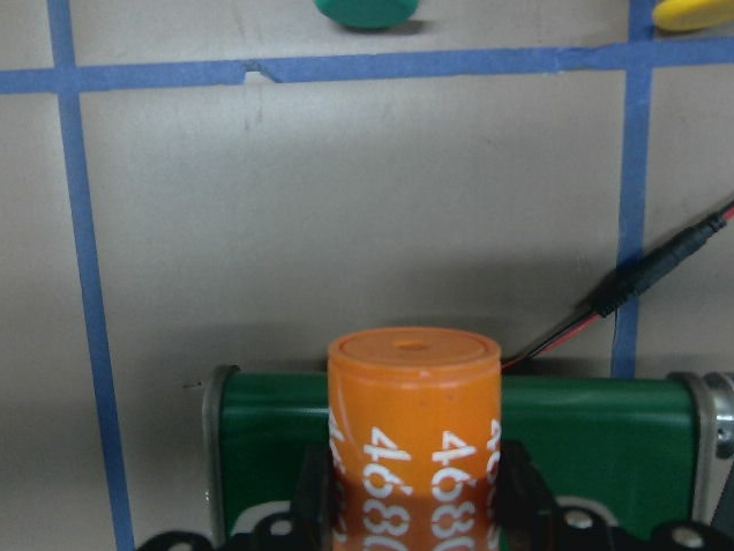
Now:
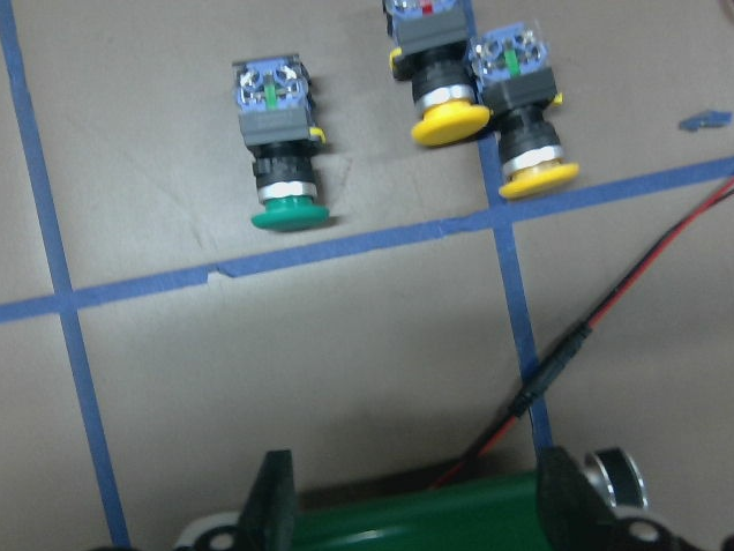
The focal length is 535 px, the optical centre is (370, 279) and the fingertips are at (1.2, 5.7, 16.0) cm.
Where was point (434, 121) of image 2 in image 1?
out of view
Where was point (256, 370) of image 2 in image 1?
[288, 204]
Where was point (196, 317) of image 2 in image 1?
[224, 126]
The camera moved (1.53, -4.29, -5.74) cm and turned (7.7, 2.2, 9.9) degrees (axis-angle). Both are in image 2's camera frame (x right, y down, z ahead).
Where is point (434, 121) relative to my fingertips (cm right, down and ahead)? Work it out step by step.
Match in image 1: out of view, so can't triangulate
Estimated depth ≈ 24.9 cm
Right of the camera = (x - centre x) * depth / focal length = (434 - 370) * 24.9 / 535 = 3.0 cm
Down from the camera = (y - centre y) * depth / focal length = (121 - 279) * 24.9 / 535 = -7.4 cm
Offset = (right, down, depth) - fingertips = (3.0, -7.4, 24.9) - (1.2, 5.7, 16.0) = (1.8, -13.1, 8.9) cm
If I closed now, would that point be between the fingertips? no
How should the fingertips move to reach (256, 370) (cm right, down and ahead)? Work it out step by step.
Match in image 1: (288, 204)
Lens distortion: small
Corrected for the turn = (288, 204) rotated by (-7.7, -2.2, -9.9) degrees = (262, 293)
Shift in y = 293 - 370 = -77 px
Pixels from centre = 293 - 279 = 14 px
Depth = (focal length * move down - pixels from centre * move ahead) / shift = (535 * (-4.29) - 14 * (-5.74)) / (-77) = (-2295.15 - (-80.36)) / (-77) = -2214.79 / (-77) = 28.8 cm
Right of the camera = (x - centre x) * depth / focal length = (256 - 370) * 28.8 / 535 = -6.1 cm
Down from the camera = (y - centre y) * depth / focal length = (370 - 279) * 28.8 / 535 = 4.9 cm
Offset = (right, down, depth) - fingertips = (-6.1, 4.9, 28.8) - (1.2, 5.7, 16.0) = (-7.3, -0.8, 12.8) cm
If I closed now, would that point be between the fingertips? no
